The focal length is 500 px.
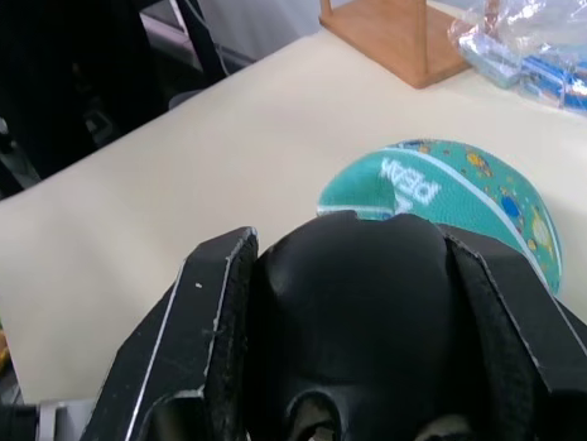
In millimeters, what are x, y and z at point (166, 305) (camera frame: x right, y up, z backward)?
(-18, -12, -69)

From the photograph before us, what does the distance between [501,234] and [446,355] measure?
245mm

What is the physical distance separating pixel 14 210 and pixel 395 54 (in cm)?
58.6

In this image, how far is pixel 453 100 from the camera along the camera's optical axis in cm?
62.6

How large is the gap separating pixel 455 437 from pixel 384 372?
0.046 feet

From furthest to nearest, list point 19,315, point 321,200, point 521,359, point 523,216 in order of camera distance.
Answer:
point 19,315 > point 321,200 > point 523,216 > point 521,359

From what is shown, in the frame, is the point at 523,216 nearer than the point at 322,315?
No

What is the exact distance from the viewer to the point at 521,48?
0.60 metres

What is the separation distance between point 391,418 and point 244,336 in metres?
0.03

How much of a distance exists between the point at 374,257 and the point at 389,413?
0.02 metres

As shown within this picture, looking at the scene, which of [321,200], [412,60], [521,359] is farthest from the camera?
[412,60]

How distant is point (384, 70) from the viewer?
71.9cm

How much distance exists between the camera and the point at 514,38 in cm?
61.0

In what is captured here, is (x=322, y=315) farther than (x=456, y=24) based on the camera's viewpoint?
No

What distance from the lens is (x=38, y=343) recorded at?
1.637 feet

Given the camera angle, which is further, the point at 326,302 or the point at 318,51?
the point at 318,51

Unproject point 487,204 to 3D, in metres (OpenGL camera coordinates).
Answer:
(0.116, 0.010, -0.295)

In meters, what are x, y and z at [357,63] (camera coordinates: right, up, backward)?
(0.098, 0.240, -0.751)

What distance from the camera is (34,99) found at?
94.2 centimetres

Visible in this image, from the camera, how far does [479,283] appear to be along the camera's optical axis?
73 millimetres

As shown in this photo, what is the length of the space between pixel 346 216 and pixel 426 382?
0.03 meters

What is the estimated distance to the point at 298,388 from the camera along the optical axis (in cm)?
6.9

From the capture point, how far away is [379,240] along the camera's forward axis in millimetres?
82
